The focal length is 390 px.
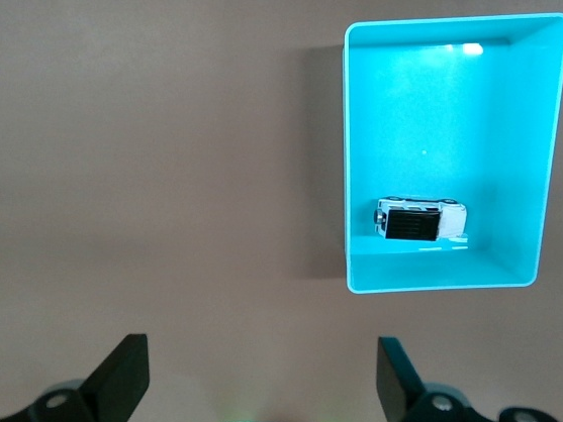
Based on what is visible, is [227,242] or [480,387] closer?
[227,242]

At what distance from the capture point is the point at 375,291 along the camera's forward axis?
0.495m

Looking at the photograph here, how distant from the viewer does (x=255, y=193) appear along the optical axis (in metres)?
0.571

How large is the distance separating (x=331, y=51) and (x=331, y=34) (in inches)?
0.84

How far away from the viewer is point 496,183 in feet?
1.740

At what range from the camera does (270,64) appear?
0.520 m

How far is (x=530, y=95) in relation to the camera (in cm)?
45.3

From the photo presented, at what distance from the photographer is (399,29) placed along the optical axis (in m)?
0.436

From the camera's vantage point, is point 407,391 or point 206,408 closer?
point 407,391

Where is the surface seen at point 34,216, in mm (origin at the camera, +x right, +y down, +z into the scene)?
(-370, 8, 591)

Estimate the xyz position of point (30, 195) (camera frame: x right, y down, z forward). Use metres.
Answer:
(-0.370, -0.023, 0.582)

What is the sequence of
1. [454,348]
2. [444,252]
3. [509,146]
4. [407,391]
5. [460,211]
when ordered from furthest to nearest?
[454,348]
[444,252]
[460,211]
[509,146]
[407,391]

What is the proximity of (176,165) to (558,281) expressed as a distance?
1.992 ft

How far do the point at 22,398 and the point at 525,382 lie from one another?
0.856 meters

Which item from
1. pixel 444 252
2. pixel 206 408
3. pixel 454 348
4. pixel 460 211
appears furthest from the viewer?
pixel 206 408

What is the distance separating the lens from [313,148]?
21.68 inches

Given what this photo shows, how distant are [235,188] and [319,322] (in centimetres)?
25.4

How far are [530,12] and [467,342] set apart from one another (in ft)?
1.619

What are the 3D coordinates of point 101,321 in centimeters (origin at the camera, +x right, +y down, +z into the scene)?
(-29.0, 17.9, 63.8)

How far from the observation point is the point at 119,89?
53.6 cm

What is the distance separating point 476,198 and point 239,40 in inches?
15.78

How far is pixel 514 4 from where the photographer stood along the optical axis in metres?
0.489

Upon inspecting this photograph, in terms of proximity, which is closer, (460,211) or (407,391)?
(407,391)
